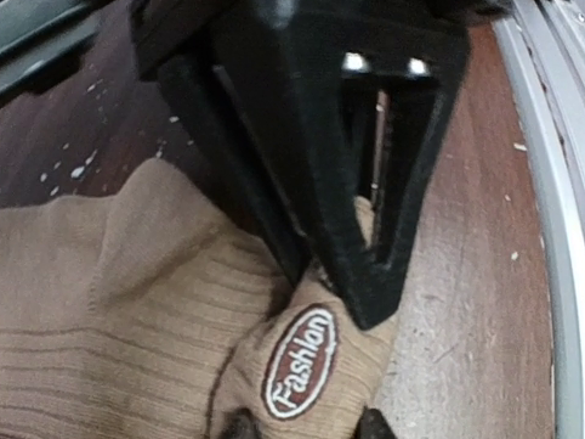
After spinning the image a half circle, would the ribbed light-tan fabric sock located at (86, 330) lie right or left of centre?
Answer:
Right.
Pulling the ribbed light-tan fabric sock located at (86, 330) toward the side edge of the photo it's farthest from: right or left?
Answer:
Right.
